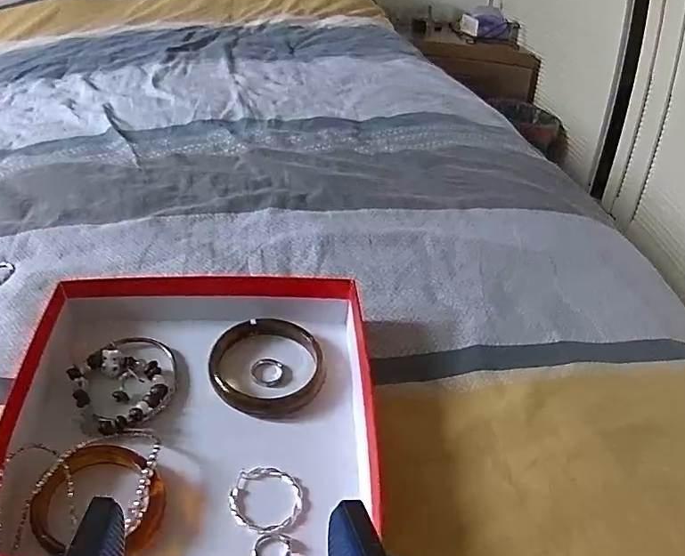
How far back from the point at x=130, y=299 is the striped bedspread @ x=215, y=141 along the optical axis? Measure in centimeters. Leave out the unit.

26.9

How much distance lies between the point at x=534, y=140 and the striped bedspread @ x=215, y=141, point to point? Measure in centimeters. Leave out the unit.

128.1

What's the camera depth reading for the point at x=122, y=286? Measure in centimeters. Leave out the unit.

35.5

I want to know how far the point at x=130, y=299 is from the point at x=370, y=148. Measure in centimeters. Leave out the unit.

37.3

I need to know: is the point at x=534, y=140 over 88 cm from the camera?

yes

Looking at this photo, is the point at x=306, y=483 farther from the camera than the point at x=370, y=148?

no

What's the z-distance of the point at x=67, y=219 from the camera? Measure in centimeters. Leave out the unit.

47.4

